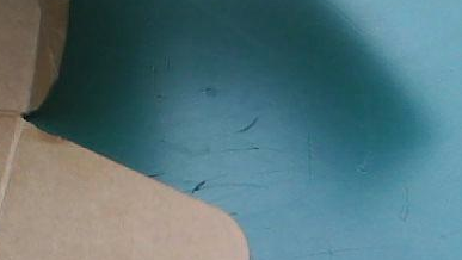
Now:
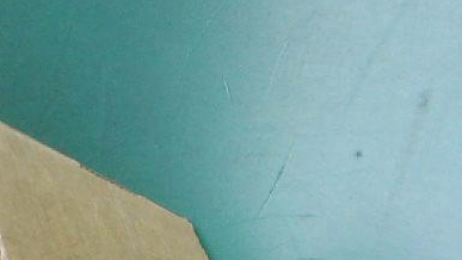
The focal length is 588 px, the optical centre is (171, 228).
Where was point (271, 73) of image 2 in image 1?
out of view
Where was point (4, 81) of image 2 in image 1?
out of view
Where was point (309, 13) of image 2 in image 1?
out of view
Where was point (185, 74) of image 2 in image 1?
out of view
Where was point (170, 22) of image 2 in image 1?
out of view
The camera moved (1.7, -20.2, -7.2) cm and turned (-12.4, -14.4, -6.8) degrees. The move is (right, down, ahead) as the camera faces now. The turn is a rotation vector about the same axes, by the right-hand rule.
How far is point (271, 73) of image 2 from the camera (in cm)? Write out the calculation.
In image 1: out of view, so can't triangulate
Depth by eye: about 29.5 cm
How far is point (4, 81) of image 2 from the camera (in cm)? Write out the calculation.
In image 1: out of view, so can't triangulate
Depth by eye: about 34.1 cm
